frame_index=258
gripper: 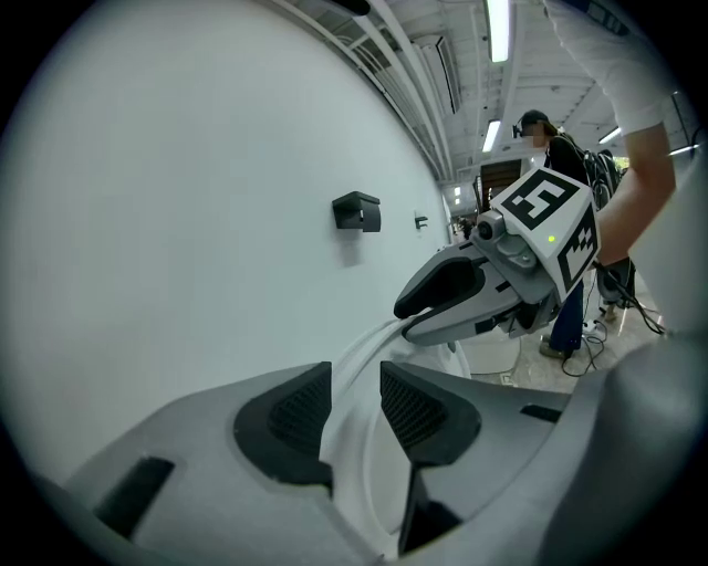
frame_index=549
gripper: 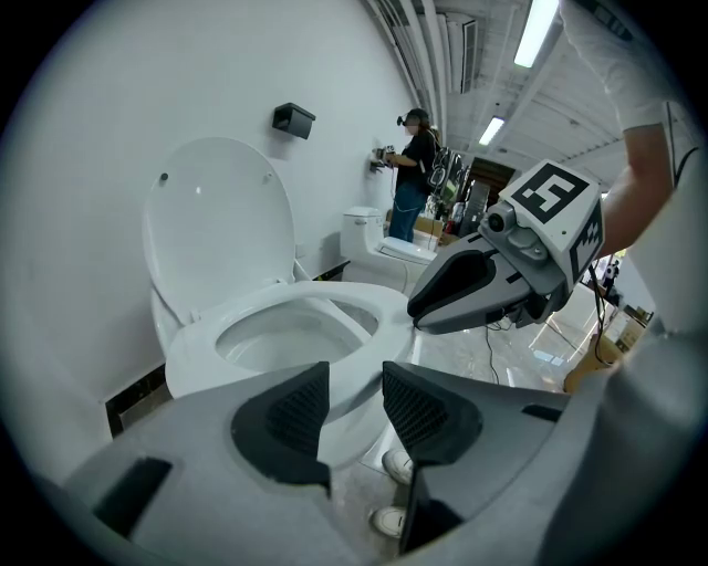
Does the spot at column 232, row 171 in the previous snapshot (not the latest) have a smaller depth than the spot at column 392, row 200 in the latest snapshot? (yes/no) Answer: Yes
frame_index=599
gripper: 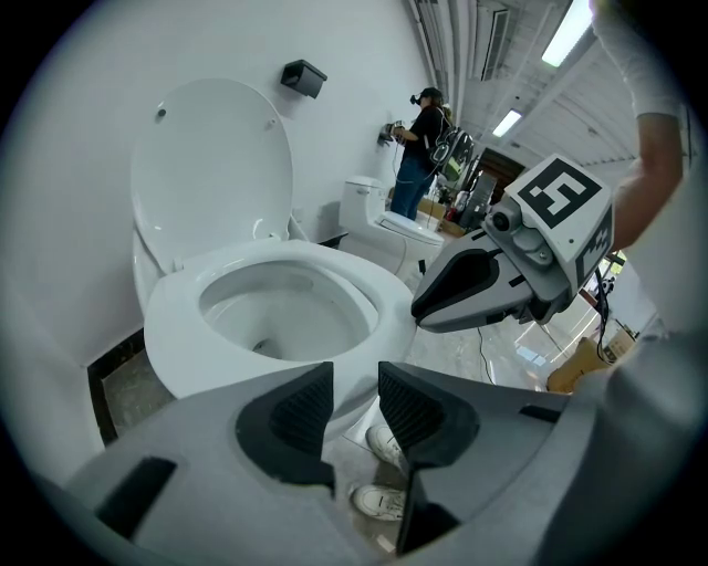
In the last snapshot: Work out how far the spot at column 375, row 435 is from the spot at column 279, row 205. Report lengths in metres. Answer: 0.780 metres
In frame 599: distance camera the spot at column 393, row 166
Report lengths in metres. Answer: 1.836 metres
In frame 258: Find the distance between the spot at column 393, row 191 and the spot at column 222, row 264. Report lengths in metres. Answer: 1.115 metres
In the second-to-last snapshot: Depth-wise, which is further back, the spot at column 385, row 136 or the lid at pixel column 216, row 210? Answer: The spot at column 385, row 136
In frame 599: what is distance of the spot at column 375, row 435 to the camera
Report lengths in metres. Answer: 0.441 metres
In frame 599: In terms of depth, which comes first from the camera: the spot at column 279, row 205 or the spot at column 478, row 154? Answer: The spot at column 279, row 205
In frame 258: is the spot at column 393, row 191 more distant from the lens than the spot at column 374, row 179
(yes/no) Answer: Yes
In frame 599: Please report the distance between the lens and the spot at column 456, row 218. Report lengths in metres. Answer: 3.843 metres
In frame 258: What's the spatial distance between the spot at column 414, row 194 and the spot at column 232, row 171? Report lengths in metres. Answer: 1.664 metres
